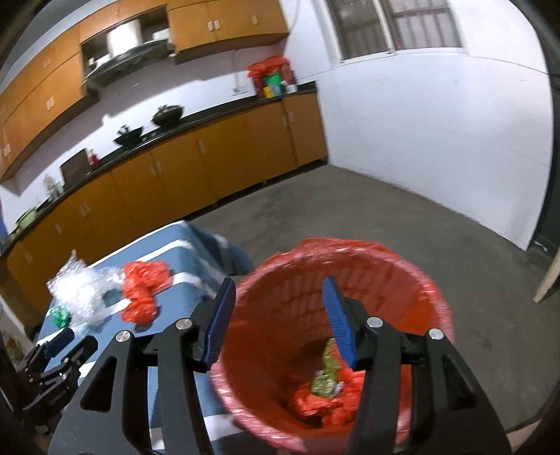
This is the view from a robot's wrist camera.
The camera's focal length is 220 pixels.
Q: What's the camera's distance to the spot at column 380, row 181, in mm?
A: 1555 mm
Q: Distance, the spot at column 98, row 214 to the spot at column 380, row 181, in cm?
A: 234.5 cm
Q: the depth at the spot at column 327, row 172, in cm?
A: 194.8 cm
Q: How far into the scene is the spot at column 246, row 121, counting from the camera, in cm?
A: 160.8 cm
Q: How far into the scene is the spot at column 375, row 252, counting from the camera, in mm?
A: 294 mm
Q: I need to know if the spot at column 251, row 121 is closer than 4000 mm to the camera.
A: yes
